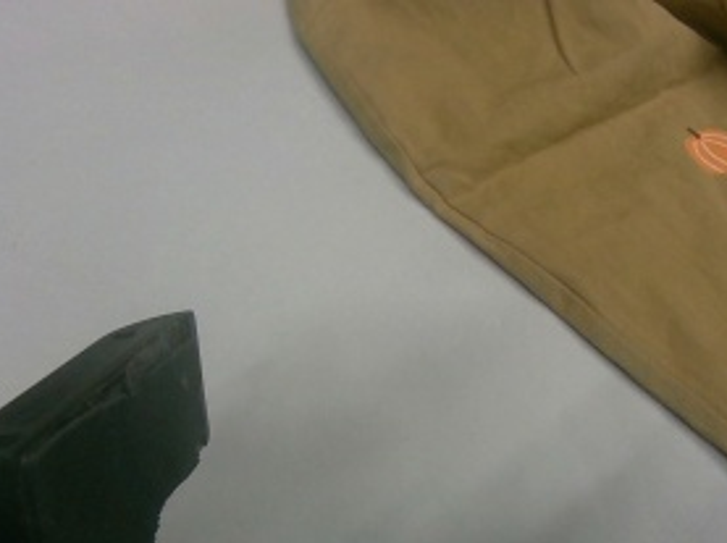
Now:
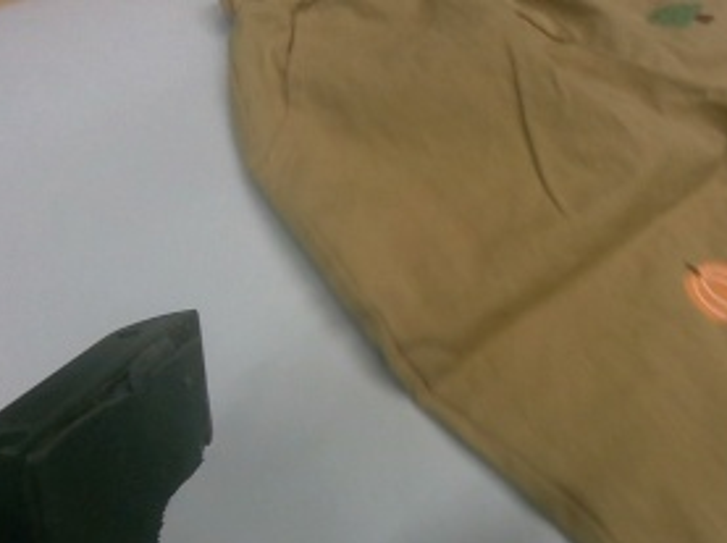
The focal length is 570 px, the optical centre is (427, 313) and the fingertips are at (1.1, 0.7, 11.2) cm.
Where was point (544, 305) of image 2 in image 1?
[553, 146]
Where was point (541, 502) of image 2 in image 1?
[540, 287]
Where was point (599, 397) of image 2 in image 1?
[598, 217]
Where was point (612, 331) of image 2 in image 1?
[615, 171]
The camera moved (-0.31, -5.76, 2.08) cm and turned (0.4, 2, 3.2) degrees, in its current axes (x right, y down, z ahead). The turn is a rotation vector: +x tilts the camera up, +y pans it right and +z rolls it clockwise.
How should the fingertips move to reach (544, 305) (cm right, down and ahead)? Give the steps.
Match in image 1: (553, 146)
Lens distortion: small
Without the rotation = (553, 146) rotated by (-0.4, -2, -3.2) degrees = (523, 145)
Disparity in y = 145 − 305 = -160 px
Pixels from centre = 145 − 313 = -168 px
Depth = (focal length × move down − pixels from centre × move ahead) / disparity = (570 × (-5.76) − (-168) × 2.08) / (-160) = (-3283.2 − (-349.44)) / (-160) = -2933.76 / (-160) = 18.3 cm
Right of the camera = (x − centre x) × depth / focal length = (544 − 427) × 18.3 / 570 = 3.8 cm
Down from the camera = (y − centre y) × depth / focal length = (305 − 313) × 18.3 / 570 = -0.3 cm
Offset = (right, down, depth) − fingertips = (3.8, -0.3, 18.3) − (1.1, 0.7, 11.2) = (2.7, -1.0, 7.1) cm
Is that point where the fingertips would close? no
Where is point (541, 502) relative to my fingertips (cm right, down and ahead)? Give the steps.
Match in image 1: (540, 287)
Lens distortion: small
Without the rotation = (540, 287) rotated by (-0.4, -2, -3.2) degrees = (518, 285)
Disparity in y = 285 − 502 = -217 px
Pixels from centre = 285 − 313 = -28 px
Depth = (focal length × move down − pixels from centre × move ahead) / disparity = (570 × (-5.76) − (-28) × 2.08) / (-217) = (-3283.2 − (-58.24)) / (-217) = -3224.96 / (-217) = 14.9 cm
Right of the camera = (x − centre x) × depth / focal length = (541 − 427) × 14.9 / 570 = 3.0 cm
Down from the camera = (y − centre y) × depth / focal length = (502 − 313) × 14.9 / 570 = 4.9 cm
Offset = (right, down, depth) − fingertips = (3.0, 4.9, 14.9) − (1.1, 0.7, 11.2) = (1.9, 4.2, 3.7) cm
Is that point where the fingertips would close? no
